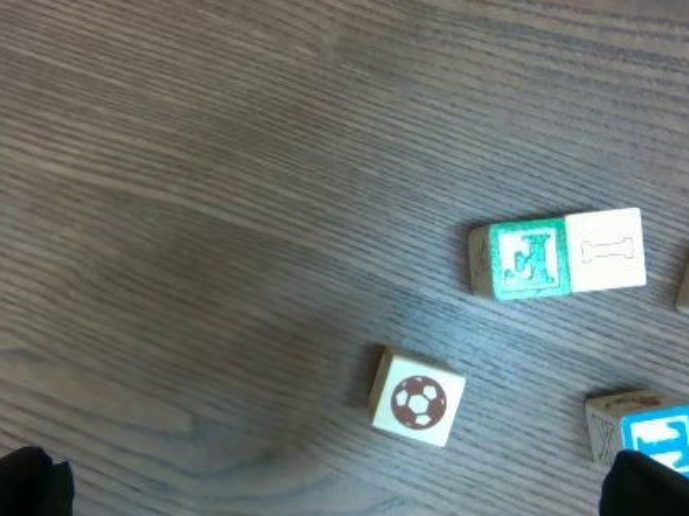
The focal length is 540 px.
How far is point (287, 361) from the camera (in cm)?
24.3
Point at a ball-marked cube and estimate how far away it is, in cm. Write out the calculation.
Pixel: (416, 396)
Endpoints: (375, 385), (457, 409)
Apparent size = √((457 - 375)² + (409 - 385)²) = 85 px
True size ≈ 3.3 cm
Distance = focal length · true size / apparent size = 540 · 3.3 / 85 = 21.0 cm
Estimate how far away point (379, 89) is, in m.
0.239
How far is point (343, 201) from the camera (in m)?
0.241
